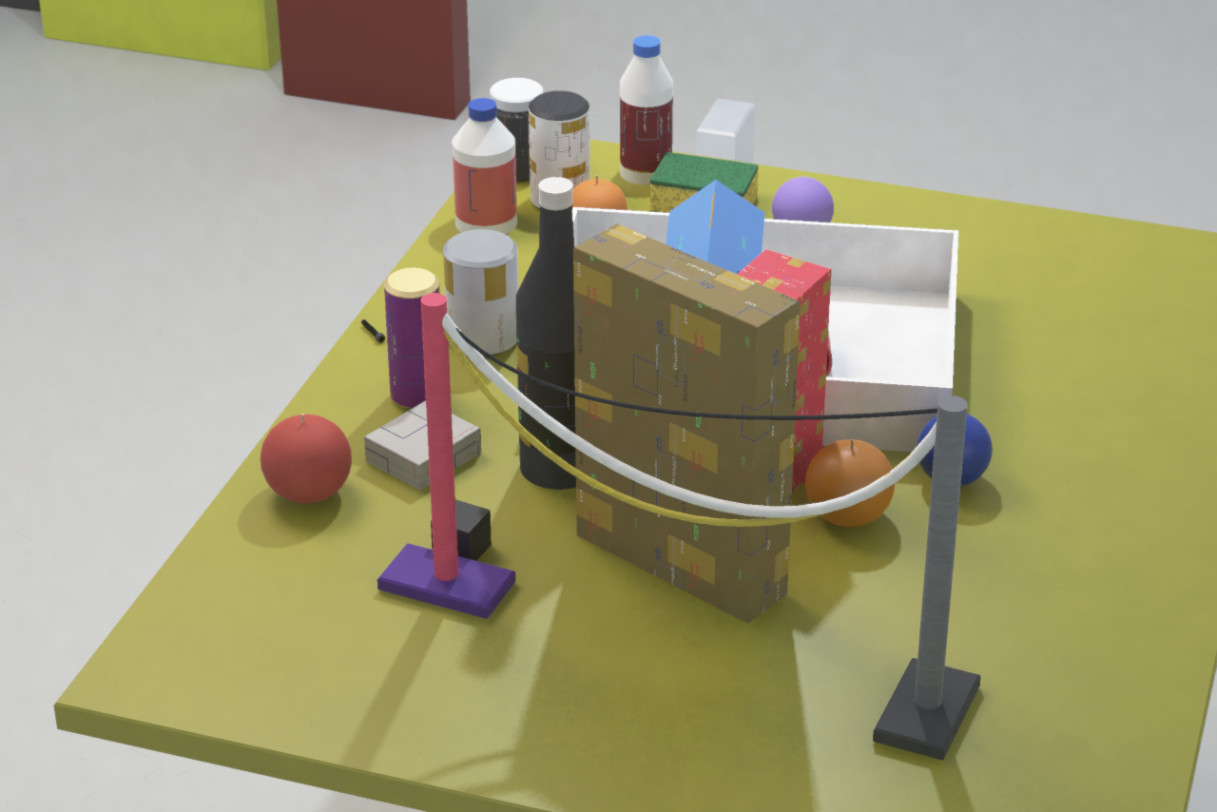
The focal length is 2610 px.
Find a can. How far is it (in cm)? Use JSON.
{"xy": [407, 333], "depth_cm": 249.7}
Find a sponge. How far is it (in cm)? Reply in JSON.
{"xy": [695, 175], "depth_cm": 286.5}
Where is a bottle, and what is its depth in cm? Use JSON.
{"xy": [549, 338], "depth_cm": 234.6}
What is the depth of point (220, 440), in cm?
392.8
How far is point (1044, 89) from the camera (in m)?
4.901
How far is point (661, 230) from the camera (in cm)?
273.0
